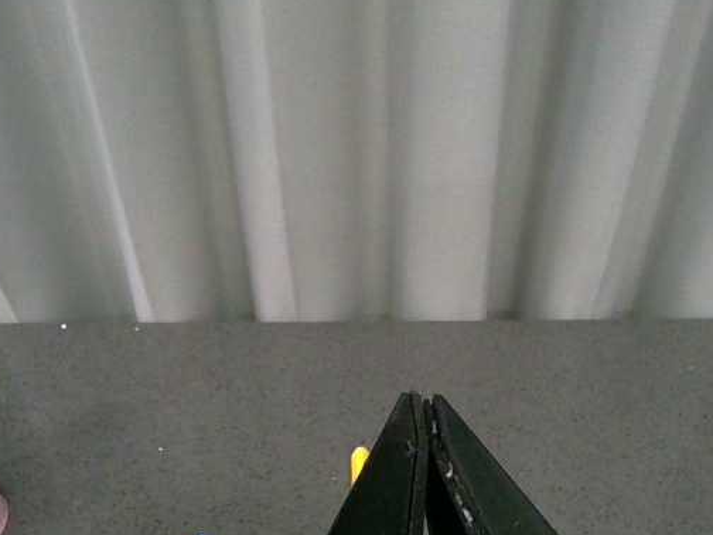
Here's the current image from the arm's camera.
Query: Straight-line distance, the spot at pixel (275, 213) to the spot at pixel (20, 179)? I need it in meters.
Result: approx. 0.254 m
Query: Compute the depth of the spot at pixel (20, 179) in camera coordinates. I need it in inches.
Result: approx. 21.8 in
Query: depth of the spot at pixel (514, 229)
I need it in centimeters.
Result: approx. 60.6 cm
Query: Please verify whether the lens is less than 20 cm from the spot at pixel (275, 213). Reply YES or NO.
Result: NO
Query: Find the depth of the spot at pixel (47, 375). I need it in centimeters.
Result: approx. 53.5 cm
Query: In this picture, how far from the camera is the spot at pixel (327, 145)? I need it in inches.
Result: approx. 20.8 in
